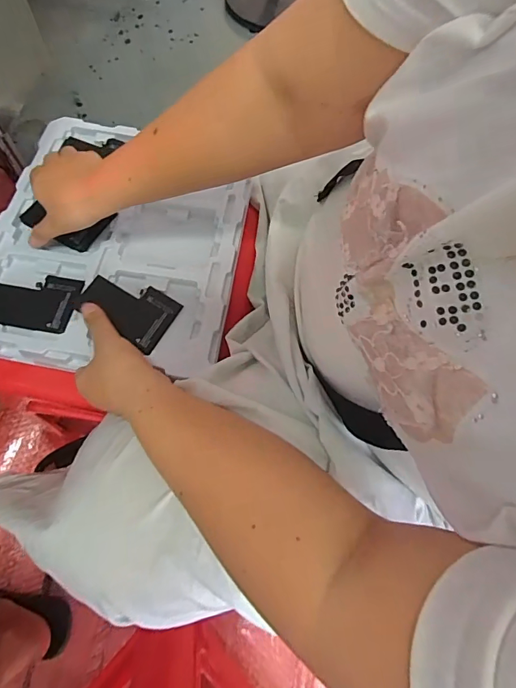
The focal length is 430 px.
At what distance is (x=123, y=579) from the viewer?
1.015 ft

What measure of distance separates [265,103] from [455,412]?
0.657ft

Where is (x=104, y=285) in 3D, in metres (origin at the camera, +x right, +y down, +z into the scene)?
(-0.163, -0.070, 0.428)

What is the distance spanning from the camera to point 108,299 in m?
0.426

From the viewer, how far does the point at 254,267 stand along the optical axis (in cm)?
49.3

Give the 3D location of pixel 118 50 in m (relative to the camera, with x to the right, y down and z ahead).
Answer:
(-0.447, -0.943, 1.153)

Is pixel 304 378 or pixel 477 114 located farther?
pixel 304 378

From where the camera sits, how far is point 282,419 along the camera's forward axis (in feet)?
1.115

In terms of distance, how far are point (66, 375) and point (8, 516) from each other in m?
0.139

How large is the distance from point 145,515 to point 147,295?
0.208 metres

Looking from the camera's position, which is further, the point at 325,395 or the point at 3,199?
the point at 3,199

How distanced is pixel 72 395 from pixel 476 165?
1.405 feet

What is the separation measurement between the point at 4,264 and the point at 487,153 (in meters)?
0.469

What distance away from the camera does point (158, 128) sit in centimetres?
29.1

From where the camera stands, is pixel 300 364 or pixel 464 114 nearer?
pixel 464 114

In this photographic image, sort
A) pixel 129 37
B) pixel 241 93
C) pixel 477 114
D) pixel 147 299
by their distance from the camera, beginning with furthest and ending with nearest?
pixel 129 37 → pixel 147 299 → pixel 241 93 → pixel 477 114

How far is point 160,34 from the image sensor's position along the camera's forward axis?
1.178 meters

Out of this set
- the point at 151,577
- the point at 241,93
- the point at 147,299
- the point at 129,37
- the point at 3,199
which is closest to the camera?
the point at 241,93

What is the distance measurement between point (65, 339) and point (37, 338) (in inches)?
1.20

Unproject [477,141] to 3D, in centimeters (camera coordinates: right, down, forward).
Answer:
(8.3, -8.0, 15.6)

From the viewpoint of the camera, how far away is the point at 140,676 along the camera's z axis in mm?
656

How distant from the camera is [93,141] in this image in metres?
0.498

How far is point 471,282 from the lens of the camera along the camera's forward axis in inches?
7.42
